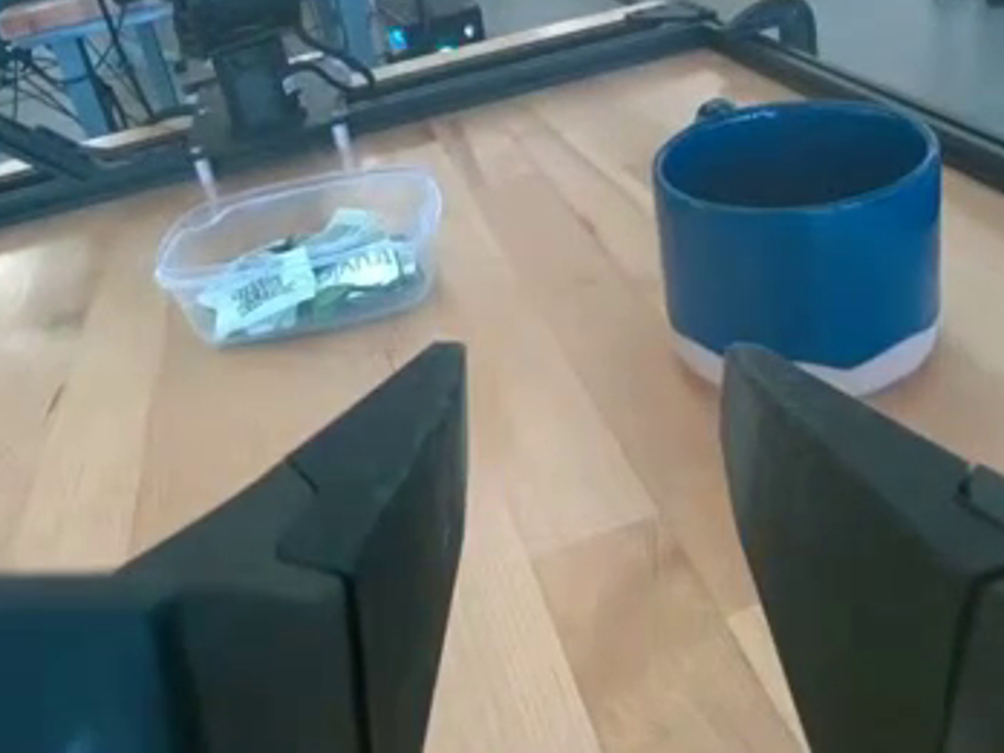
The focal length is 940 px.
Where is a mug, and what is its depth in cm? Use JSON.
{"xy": [797, 186], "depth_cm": 38.9}
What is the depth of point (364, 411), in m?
0.084
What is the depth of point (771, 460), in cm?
8.8
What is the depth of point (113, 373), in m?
0.461
